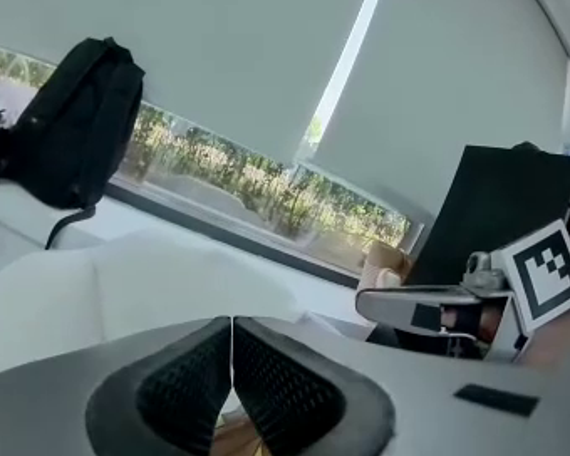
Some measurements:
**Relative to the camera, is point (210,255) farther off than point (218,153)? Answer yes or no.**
No.

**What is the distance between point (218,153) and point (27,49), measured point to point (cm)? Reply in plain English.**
Straight-line distance, point (218,153) to point (27,49): 85.8 centimetres.

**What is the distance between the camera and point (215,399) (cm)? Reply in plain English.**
The z-distance from the camera to point (215,399) is 9.1 centimetres.

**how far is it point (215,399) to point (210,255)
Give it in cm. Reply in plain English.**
The segment joining point (215,399) and point (210,255) has a length of 46.4 centimetres.

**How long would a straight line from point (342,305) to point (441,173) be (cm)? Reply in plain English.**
The actual distance between point (342,305) and point (441,173) is close to 68.2 centimetres.

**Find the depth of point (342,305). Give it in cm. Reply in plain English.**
Looking through the camera, point (342,305) is about 92.9 centimetres away.

